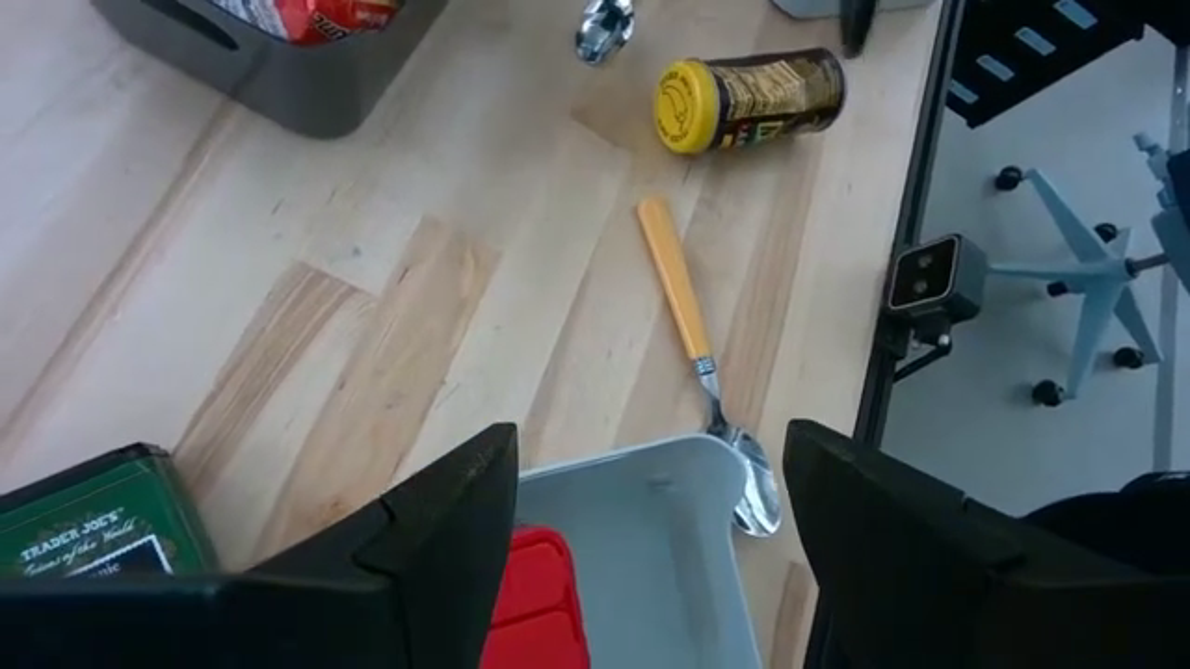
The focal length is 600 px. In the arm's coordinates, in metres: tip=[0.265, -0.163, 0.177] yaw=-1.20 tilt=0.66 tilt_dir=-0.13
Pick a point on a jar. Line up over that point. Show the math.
Jar: at (748, 97)
Spot straight below the gripper: (483, 462)
Offset right in the picture ≈ 0.128 m
Offset up in the picture ≈ 0.195 m
Picture right, in the arm's axes = (cos(yaw), sin(yaw)) = (cos(-1.20), sin(-1.20)) = (0.362, -0.932)
Picture up, in the arm's axes = (-sin(yaw), cos(yaw)) = (0.932, 0.362)
Move = offset right * picture right + offset up * picture up = 0.128 * (0.362, -0.932) + 0.195 * (0.932, 0.362) = (0.228, -0.049) m
Goal = tip + move = (0.265, -0.163) + (0.228, -0.049) = (0.493, -0.212) m
Length of the move = sqrt(0.228^2 + (-0.049)^2) = 0.233 m
Lined up before moving (within 0.02 m)? 0.233 >= 0.02, so no
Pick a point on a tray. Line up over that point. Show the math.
Tray: at (651, 511)
Spot straight below the gripper: (483, 462)
Offset right in the picture ≈ 0.085 m
Offset up in the picture ≈ -0.023 m
Picture right, in the arm's axes = (cos(yaw), sin(yaw)) = (cos(-1.20), sin(-1.20)) = (0.362, -0.932)
Picture up, in the arm's axes = (-sin(yaw), cos(yaw)) = (0.932, 0.362)
Move = offset right * picture right + offset up * picture up = 0.085 * (0.362, -0.932) + (-0.023) * (0.932, 0.362) = (0.009, -0.088) m
Goal = tip + move = (0.265, -0.163) + (0.009, -0.088) = (0.274, -0.251) m
Length of the move = sqrt(0.009^2 + (-0.088)^2) = 0.088 m
Lined up before moving (within 0.02 m)? 0.088 >= 0.02, so no
